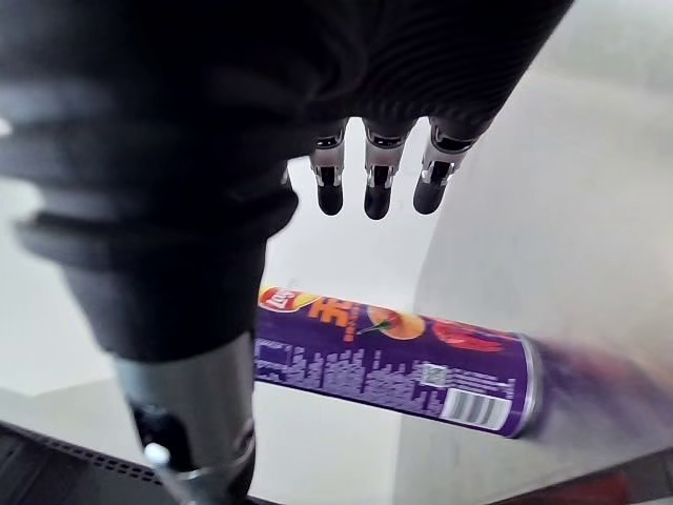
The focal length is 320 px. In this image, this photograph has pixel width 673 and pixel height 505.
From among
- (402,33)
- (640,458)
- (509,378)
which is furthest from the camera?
(509,378)

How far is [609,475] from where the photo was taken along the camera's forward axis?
0.131 metres

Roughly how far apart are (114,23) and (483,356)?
19.0 cm

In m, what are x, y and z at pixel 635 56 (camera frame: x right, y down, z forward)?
(0.169, -0.114, 0.169)

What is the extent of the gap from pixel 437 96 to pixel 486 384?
0.149 m

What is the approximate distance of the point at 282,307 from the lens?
18.2 cm

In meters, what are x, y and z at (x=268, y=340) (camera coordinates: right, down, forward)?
(-0.032, 0.042, 0.174)

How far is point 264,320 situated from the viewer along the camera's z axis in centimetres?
17.8

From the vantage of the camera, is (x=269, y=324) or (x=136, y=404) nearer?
(x=136, y=404)

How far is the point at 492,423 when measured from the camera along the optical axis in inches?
6.65

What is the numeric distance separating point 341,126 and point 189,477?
0.129 meters

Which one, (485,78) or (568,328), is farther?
(568,328)

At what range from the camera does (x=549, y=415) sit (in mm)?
170

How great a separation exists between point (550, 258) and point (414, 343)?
0.108m

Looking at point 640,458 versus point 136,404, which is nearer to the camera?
point 136,404

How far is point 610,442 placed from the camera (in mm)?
135

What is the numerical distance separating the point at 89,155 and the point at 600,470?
206mm

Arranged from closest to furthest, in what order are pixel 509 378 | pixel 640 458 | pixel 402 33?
1. pixel 402 33
2. pixel 640 458
3. pixel 509 378

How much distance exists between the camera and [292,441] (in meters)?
0.554

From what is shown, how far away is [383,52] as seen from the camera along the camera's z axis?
2.52 inches

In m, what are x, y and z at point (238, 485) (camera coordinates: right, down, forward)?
(-0.023, 0.057, 0.081)

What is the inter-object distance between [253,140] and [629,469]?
182mm

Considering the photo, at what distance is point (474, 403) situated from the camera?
0.167 meters
